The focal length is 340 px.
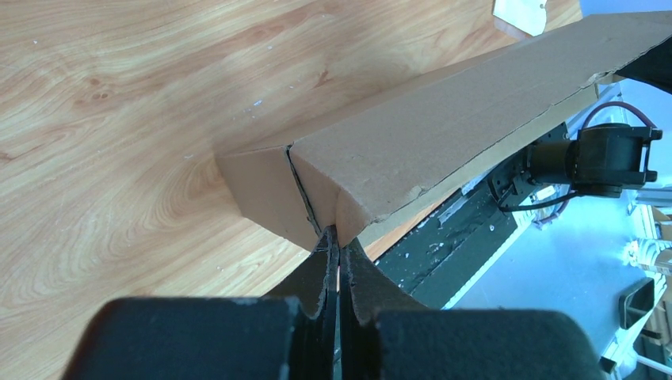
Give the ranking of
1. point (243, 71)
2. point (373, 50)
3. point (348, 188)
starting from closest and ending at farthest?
point (348, 188) < point (243, 71) < point (373, 50)

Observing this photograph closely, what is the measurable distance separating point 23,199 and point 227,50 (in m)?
0.192

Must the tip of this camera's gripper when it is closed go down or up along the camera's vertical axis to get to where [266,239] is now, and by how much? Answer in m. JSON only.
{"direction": "down", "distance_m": 0.027}

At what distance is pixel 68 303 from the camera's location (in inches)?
10.15

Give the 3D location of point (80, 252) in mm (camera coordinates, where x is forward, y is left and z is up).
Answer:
(259, 200, -45)

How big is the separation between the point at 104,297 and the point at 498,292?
486 millimetres

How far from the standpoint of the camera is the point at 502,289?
1.665ft

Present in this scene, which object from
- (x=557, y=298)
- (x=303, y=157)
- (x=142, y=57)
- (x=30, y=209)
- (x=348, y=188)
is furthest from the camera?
(x=557, y=298)

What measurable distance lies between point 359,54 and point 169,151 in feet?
0.710

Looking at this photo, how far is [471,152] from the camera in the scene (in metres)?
0.139

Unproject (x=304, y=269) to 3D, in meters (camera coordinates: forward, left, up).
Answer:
(0.097, 0.011, -0.022)

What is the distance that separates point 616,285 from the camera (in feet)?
2.268

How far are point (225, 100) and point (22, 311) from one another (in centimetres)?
21.9

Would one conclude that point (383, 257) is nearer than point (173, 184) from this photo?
No

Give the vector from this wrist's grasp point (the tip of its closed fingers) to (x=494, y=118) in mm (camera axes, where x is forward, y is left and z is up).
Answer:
(10, -72, 52)

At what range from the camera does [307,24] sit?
33.7cm

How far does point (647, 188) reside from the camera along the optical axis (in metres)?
0.713

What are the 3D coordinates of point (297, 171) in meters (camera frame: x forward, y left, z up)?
(0.155, 0.020, 0.010)

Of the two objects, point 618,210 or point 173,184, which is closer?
point 173,184

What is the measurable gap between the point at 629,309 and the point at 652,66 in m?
0.689

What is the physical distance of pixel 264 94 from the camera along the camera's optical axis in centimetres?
32.1

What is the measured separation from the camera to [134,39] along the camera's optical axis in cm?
26.7

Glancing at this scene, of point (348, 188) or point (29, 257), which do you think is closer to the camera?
point (348, 188)

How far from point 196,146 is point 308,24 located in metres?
0.163

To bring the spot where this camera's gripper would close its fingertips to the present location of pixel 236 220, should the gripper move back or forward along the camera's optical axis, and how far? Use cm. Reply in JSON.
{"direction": "forward", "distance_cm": 16.6}

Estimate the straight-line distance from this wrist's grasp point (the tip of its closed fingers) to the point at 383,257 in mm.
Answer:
262

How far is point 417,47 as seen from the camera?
0.406 m
